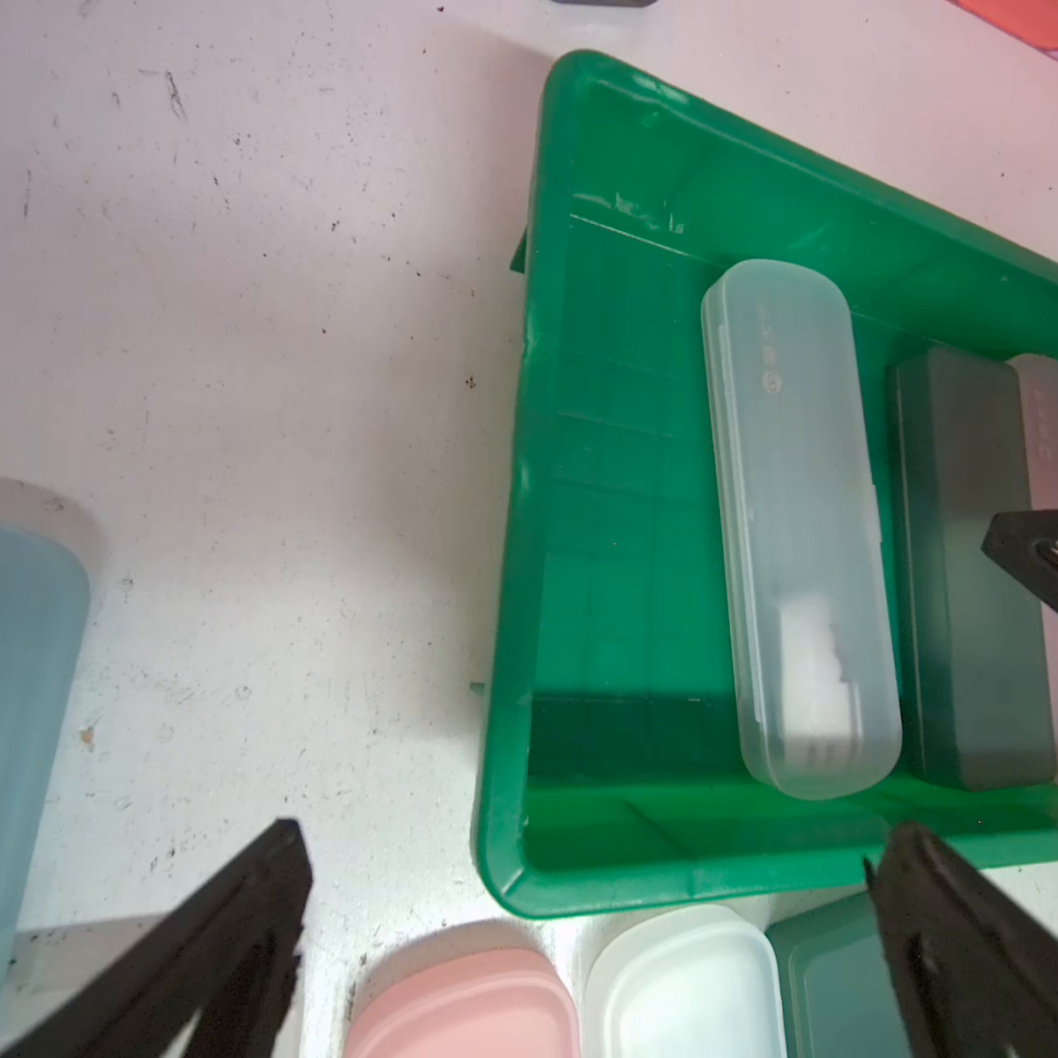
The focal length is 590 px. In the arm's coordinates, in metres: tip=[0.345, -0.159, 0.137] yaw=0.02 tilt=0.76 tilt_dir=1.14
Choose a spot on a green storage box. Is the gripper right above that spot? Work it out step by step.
Green storage box: at (626, 813)
Where the gripper would land: (496, 777)
Offset right in the picture ≈ 0.055 m
Offset up in the picture ≈ -0.021 m
Picture right, in the arm's axes = (cos(yaw), sin(yaw)) = (cos(0.02), sin(0.02)) = (1.000, 0.020)
Picture up, in the arm's axes = (-sin(yaw), cos(yaw)) = (-0.020, 1.000)
Move = offset right × picture right + offset up × picture up = 0.055 × (1.000, 0.020) + (-0.021) × (-0.020, 1.000) = (0.055, -0.020) m
Goal = tip + move = (0.345, -0.159) + (0.055, -0.020) = (0.400, -0.179) m
Distance to move = √(0.055² + (-0.020)²) = 0.059 m
Lined up (within 0.02 m)? 0.059 ≥ 0.02, so no
